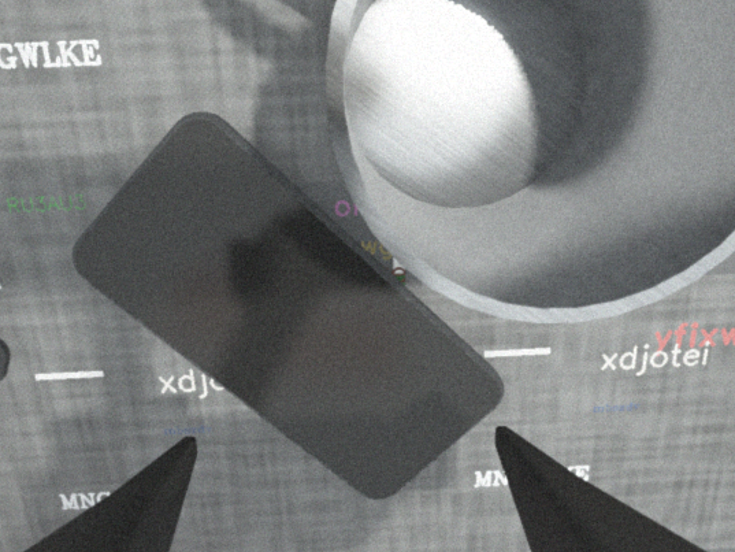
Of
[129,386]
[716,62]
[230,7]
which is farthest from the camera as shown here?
[129,386]

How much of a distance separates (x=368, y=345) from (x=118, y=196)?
0.330 ft

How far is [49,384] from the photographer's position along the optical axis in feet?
0.688

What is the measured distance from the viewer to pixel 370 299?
19.5 cm

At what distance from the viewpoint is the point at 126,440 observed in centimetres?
21.9

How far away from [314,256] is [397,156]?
0.146 ft

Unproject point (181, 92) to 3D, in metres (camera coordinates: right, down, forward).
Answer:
(-0.062, -0.061, 0.177)

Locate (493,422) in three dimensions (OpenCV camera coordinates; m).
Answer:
(0.051, 0.059, 0.223)

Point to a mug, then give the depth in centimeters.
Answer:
(560, 104), 17.9 centimeters

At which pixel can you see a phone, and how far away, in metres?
(285,308), 0.195 metres

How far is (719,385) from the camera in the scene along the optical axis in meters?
0.222

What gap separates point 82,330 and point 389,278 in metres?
0.117

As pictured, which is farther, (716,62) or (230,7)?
(230,7)

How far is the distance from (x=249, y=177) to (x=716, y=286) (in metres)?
0.178

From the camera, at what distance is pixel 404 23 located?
0.555 ft

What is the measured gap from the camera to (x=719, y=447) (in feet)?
0.759

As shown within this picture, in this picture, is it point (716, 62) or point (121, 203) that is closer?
point (716, 62)

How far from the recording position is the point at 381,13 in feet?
0.551

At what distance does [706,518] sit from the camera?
24.3cm
